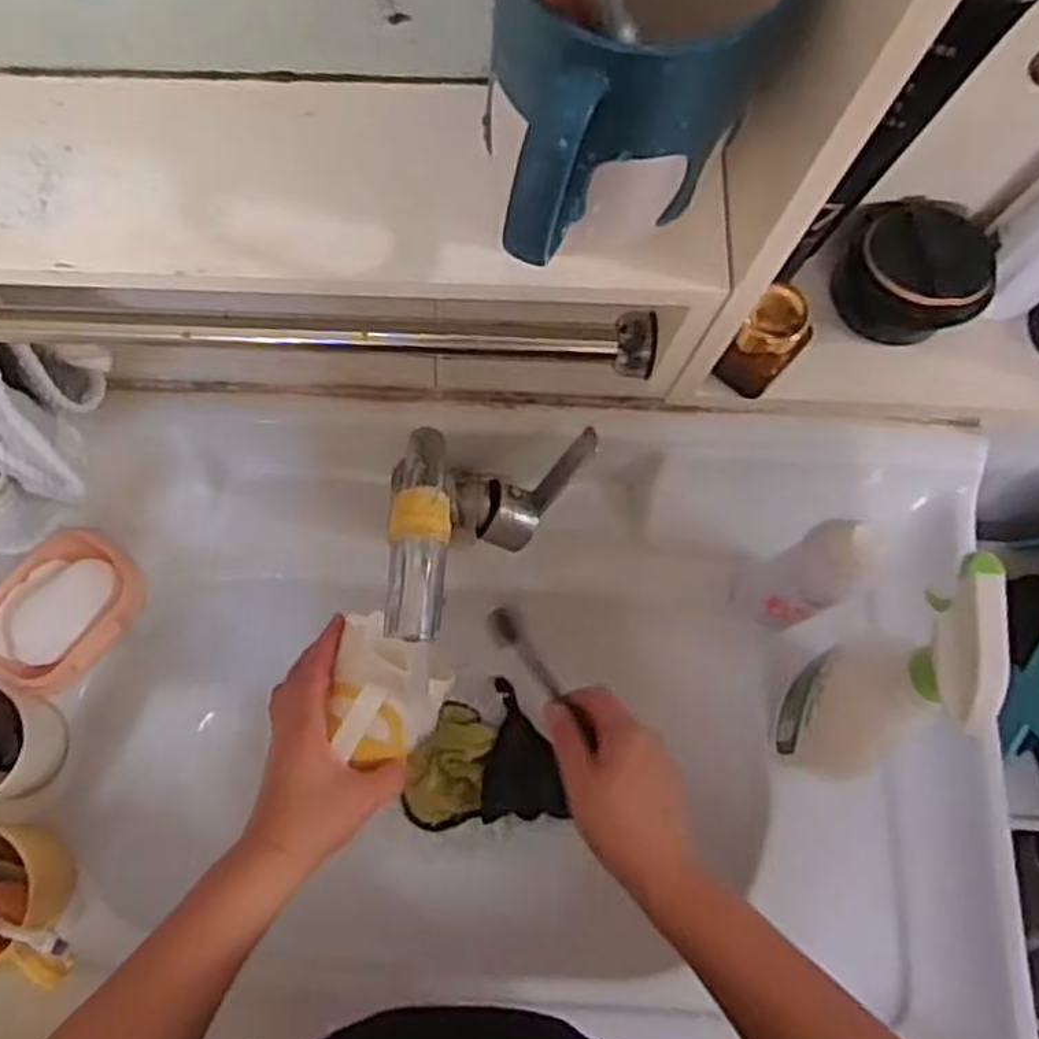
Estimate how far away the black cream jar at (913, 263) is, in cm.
39.7
